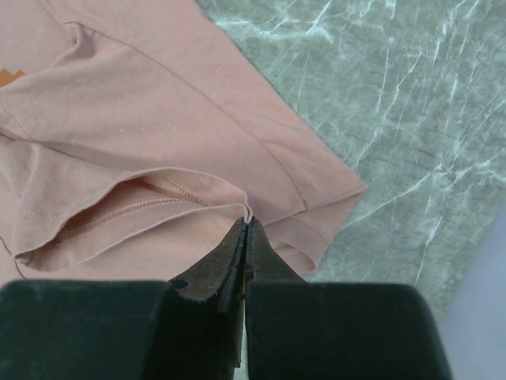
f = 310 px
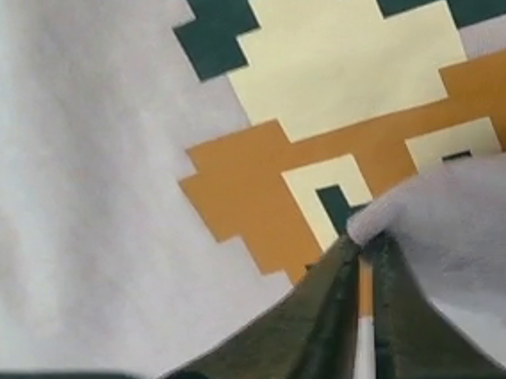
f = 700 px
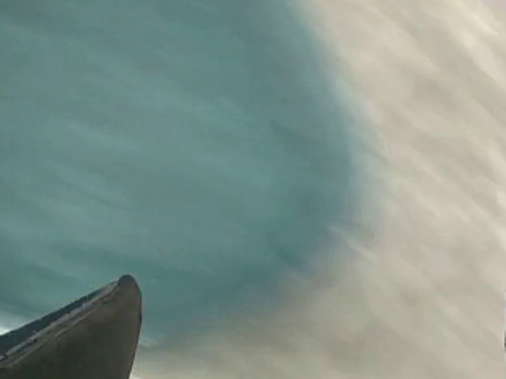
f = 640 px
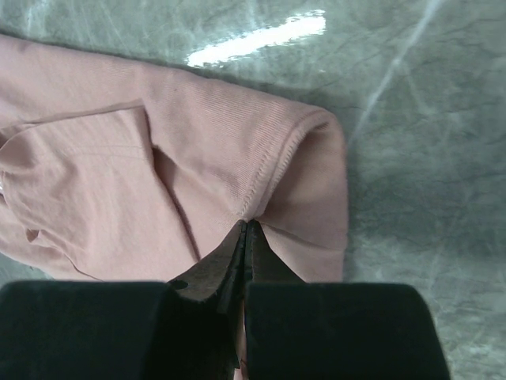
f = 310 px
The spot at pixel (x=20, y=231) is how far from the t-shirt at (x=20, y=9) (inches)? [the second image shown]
Around 2.8 in
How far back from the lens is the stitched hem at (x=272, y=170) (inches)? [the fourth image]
Around 5.0 in
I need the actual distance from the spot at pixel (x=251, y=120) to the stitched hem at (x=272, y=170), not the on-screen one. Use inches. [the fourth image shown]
Around 0.9 in
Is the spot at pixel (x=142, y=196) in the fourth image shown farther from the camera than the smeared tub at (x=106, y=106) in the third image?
No
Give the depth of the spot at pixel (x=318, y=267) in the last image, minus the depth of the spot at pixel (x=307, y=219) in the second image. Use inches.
-1.3 in
